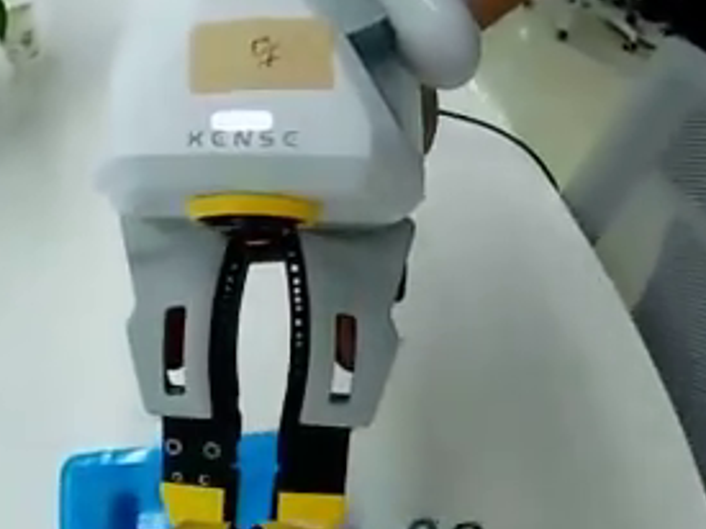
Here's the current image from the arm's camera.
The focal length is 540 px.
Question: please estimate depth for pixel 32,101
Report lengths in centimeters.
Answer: 54.4

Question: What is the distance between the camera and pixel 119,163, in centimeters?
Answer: 9.2

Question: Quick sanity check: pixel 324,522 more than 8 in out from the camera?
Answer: no

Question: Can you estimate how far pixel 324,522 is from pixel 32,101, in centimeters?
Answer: 60.5

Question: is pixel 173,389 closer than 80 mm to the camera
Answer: no

